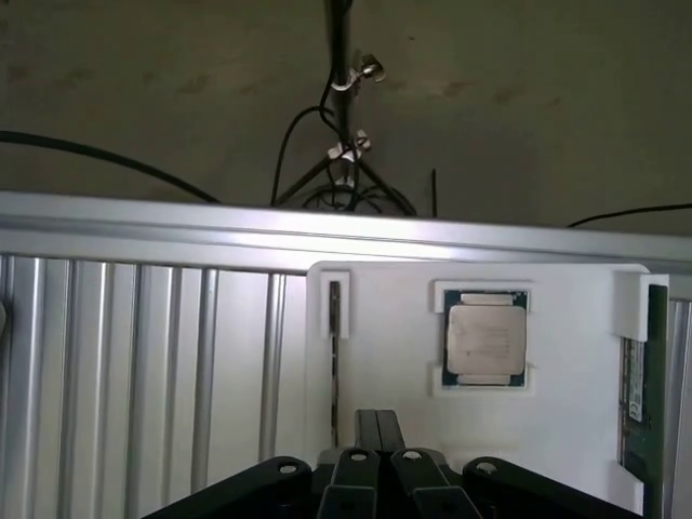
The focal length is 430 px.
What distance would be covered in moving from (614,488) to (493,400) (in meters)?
0.084

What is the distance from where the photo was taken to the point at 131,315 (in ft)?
0.824

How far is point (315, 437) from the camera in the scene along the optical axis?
24.5 cm

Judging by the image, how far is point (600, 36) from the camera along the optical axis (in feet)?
3.686

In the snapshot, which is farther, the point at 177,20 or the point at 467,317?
the point at 177,20

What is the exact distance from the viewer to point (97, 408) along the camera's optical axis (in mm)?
251

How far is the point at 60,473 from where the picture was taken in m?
0.251

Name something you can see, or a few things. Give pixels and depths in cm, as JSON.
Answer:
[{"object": "white tray", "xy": [389, 325], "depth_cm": 24.2}, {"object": "ram", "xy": [638, 381], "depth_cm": 22.8}, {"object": "processor", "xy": [487, 342], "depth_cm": 22.9}]

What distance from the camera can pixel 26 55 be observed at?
3.650ft

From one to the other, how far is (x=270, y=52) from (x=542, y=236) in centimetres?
107.2

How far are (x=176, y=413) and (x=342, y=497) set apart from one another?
0.198 metres

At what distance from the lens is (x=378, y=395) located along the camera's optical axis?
0.242m

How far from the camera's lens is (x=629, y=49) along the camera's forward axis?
1124 millimetres

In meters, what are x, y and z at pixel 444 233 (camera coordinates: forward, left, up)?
(0.250, -0.058, 0.018)

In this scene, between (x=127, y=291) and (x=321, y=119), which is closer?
(x=127, y=291)

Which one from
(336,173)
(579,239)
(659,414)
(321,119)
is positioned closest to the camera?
(659,414)

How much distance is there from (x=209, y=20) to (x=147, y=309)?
1.126 m

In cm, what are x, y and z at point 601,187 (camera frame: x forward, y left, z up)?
(111.1, -67.6, 20.3)
